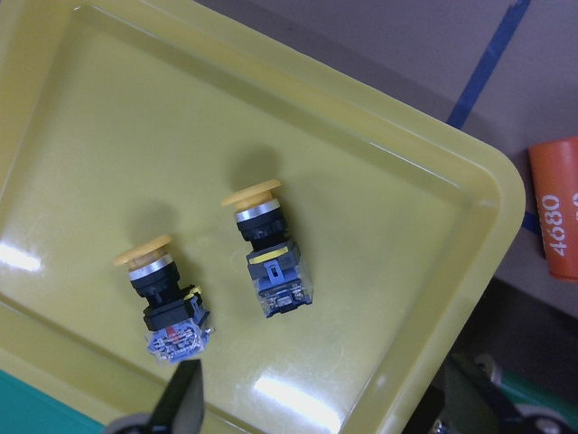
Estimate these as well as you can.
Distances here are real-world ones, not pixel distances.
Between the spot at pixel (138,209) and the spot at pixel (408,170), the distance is 18cm.
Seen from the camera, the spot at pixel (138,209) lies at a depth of 28cm.
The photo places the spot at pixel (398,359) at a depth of 27cm.
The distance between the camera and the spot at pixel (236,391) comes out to 29cm.
